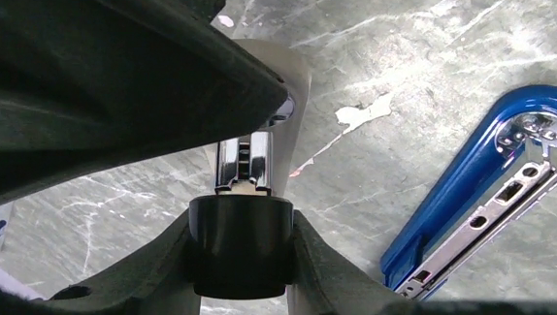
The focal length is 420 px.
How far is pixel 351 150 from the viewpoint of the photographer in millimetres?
234

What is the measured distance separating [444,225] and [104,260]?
356mm

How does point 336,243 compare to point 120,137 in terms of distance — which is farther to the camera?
point 336,243

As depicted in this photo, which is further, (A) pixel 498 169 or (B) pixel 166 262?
(A) pixel 498 169

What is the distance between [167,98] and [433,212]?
0.630 feet

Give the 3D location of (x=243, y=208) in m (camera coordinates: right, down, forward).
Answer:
(-0.009, 0.013, 0.102)

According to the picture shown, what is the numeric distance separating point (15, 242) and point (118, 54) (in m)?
0.539

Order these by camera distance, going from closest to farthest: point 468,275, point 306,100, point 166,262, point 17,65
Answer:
point 17,65, point 166,262, point 306,100, point 468,275

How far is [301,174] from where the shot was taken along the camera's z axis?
0.259 m

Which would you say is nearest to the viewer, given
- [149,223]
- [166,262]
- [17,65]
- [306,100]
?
[17,65]

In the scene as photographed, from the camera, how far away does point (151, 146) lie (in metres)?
0.084

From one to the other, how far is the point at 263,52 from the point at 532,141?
124 millimetres

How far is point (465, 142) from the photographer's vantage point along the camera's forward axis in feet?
0.680

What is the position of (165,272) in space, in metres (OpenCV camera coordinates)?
(-0.024, 0.024, 0.086)

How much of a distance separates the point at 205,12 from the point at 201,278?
3.09 inches

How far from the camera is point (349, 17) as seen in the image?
188 millimetres

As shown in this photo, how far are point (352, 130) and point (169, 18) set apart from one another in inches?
6.61

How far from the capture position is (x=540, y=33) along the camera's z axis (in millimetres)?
167

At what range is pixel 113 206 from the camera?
36.3 centimetres

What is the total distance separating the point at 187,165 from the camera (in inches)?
11.48

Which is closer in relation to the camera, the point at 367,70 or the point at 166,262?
the point at 166,262

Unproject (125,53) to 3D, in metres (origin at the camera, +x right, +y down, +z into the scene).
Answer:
(-0.025, -0.017, 0.068)

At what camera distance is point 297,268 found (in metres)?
0.103
